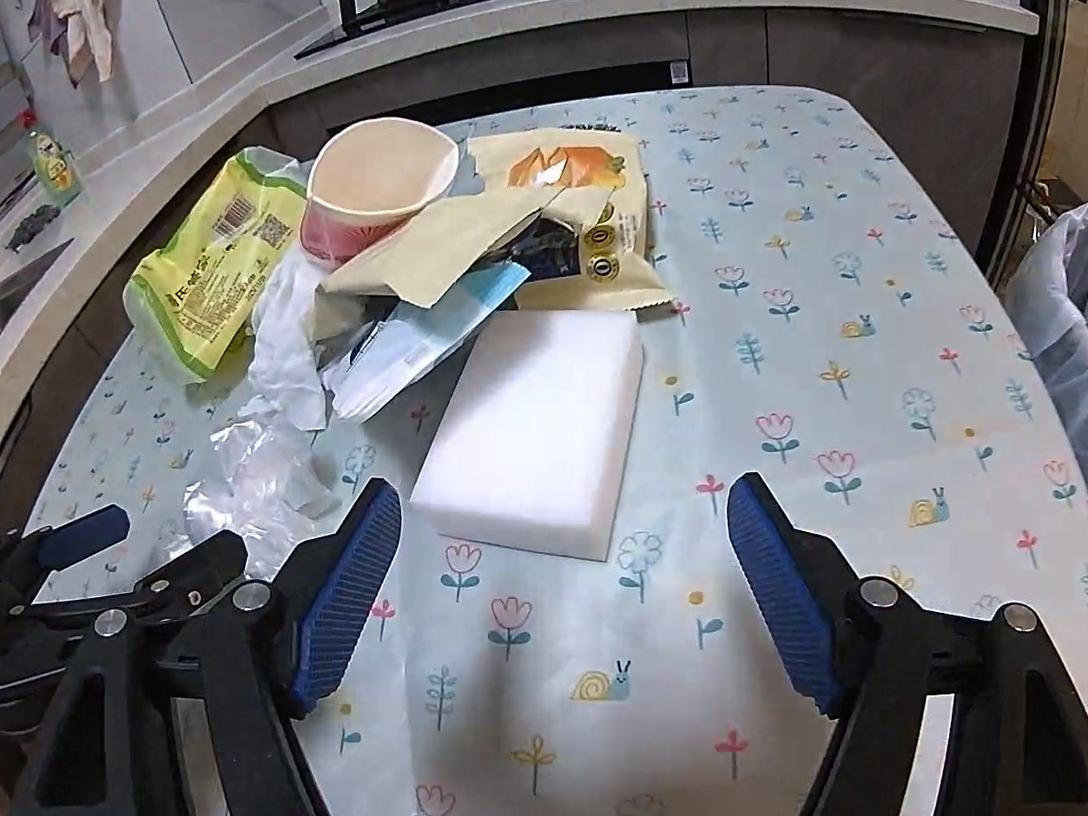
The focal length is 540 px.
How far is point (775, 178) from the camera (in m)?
0.329
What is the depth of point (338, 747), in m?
0.146
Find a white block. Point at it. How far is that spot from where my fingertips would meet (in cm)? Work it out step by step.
Where the fingertips would meet: pixel (568, 498), depth ≈ 12.9 cm
White block: pixel (524, 461), depth ≈ 18.6 cm
Ahead = object depth − fingertip depth = 18.6 − 12.9 = 5.7 cm
Right of the fingertips ≈ -1.5 cm
Down from the fingertips ≈ 0.2 cm
Straight-line distance = √(ahead² + right² + down²) = √(5.7² + (-1.5)² + 0.2²) = 5.9 cm
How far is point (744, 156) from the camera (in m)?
0.355
